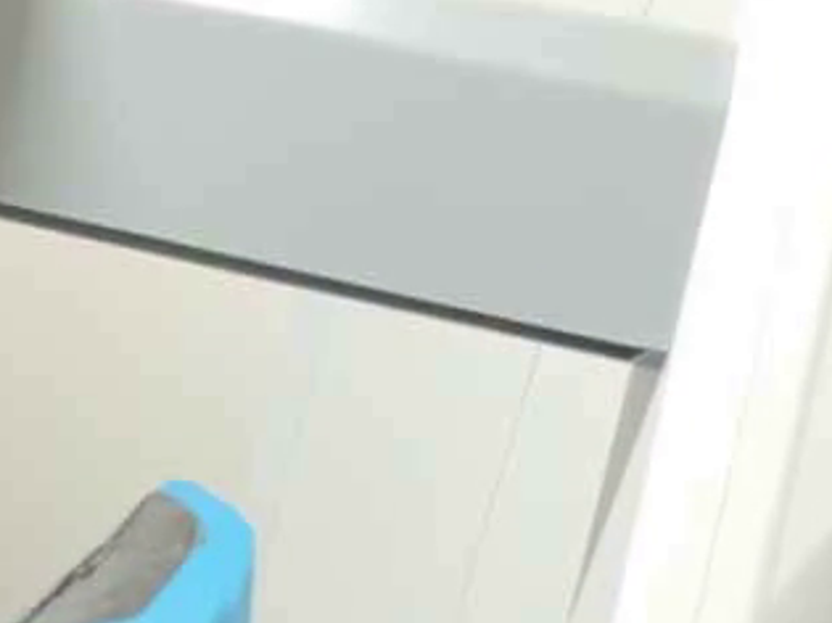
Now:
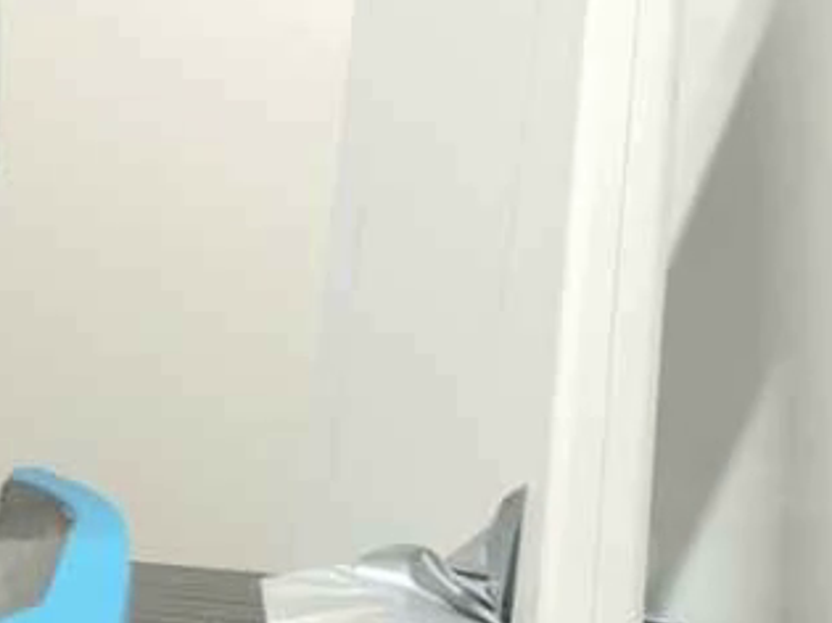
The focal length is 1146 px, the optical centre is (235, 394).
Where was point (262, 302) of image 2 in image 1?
[195, 389]
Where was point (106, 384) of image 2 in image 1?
[14, 447]
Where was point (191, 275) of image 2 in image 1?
[122, 346]
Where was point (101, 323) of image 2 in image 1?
[17, 380]
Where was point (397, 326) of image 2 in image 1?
out of view
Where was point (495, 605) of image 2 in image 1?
out of view
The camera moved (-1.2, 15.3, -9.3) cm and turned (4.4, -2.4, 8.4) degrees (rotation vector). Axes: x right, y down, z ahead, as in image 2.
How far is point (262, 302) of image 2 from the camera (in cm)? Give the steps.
Same point in image 1: (195, 389)
Lens distortion: small
Without the rotation = (195, 389) rotated by (-4.4, 2.4, -8.4) degrees = (249, 479)
Shift in y = 479 - 302 = 177 px
Pixels from centre = 479 - 394 = 85 px
Depth = (focal length * move down - pixels from centre * move ahead) / shift = (1146 * 15.3 - 85 * (-9.3)) / 177 = (17533.8 - (-790.5)) / 177 = 18324.3 / 177 = 103.5 cm
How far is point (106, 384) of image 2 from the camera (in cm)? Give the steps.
Same point in image 1: (14, 447)
Lens distortion: small
Without the rotation = (14, 447) rotated by (-4.4, 2.4, -8.4) degrees = (78, 563)
Shift in y = 563 - 384 = 179 px
Pixels from centre = 563 - 394 = 169 px
Depth = (focal length * move down - pixels from centre * move ahead) / shift = (1146 * 15.3 - 169 * (-9.3)) / 179 = (17533.8 - (-1571.7)) / 179 = 19105.5 / 179 = 106.7 cm
